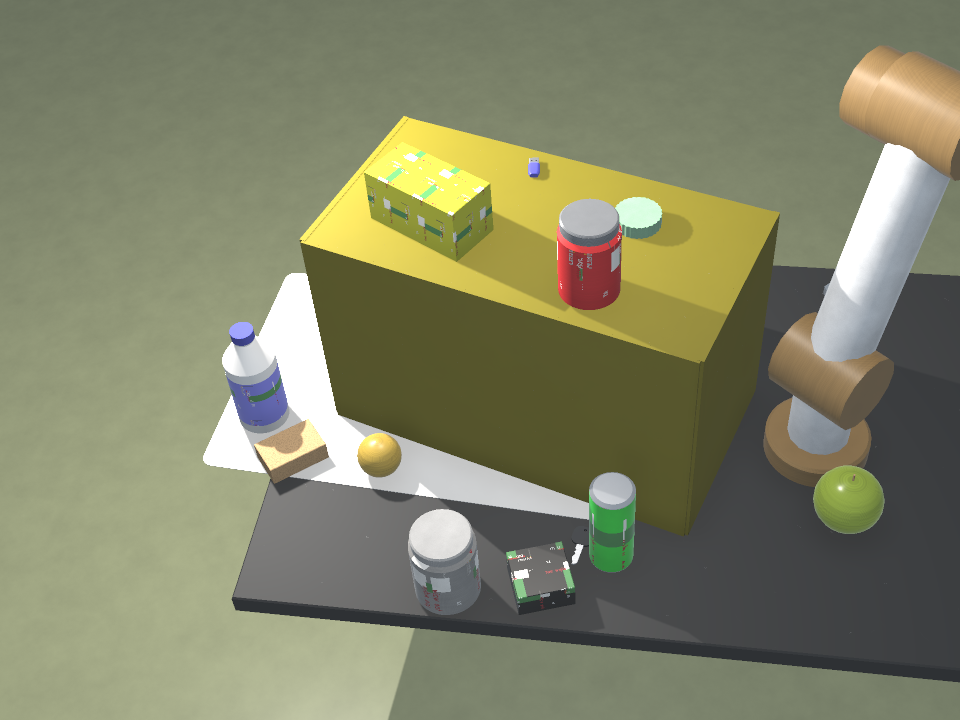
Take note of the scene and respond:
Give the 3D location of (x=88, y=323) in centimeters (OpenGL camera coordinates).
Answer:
(-86.5, 8.1, -290.4)

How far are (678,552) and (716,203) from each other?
1.378 ft

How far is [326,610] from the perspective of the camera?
1.569 m

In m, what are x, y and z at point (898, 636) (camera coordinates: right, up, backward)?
(0.475, -0.314, -1.491)

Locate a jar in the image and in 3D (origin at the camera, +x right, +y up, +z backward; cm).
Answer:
[589, 254], at (11.4, 11.0, -136.9)

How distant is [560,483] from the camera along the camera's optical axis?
5.387 ft

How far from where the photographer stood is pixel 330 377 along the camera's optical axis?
1714 millimetres

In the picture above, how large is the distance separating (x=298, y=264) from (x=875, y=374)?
67.84 inches

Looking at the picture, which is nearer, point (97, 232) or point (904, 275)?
point (904, 275)

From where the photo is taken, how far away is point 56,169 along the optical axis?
10.792 feet

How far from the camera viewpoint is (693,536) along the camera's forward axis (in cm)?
160.1

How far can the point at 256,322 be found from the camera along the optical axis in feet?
9.428

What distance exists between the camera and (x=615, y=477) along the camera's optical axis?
59.12 inches

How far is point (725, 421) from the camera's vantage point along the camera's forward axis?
63.25 inches

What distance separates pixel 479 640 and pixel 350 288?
0.949 metres

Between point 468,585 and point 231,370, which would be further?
point 231,370

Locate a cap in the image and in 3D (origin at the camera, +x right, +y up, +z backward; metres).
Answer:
(639, 217), at (0.183, 0.164, -1.511)

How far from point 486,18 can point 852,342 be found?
235.7 centimetres

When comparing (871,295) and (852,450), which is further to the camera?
(852,450)
